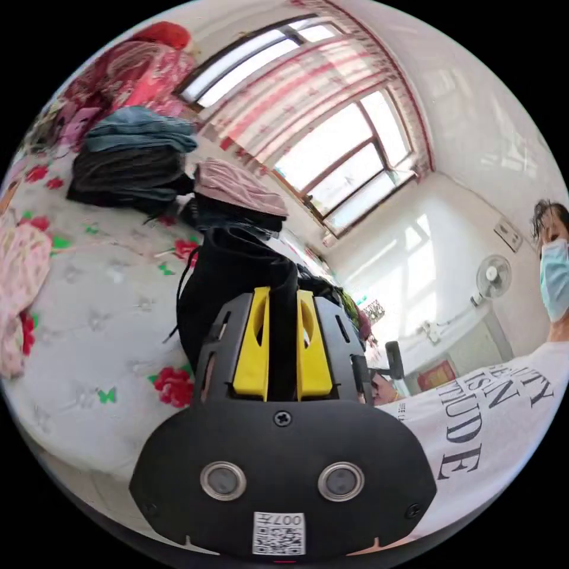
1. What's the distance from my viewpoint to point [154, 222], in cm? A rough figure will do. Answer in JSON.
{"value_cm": 47}
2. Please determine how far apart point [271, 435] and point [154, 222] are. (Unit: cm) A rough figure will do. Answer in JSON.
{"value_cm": 70}
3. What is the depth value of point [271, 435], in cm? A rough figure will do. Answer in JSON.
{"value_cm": 4}
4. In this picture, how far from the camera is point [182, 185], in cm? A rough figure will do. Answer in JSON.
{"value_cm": 52}
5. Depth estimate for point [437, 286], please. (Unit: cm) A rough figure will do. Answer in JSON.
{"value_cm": 178}
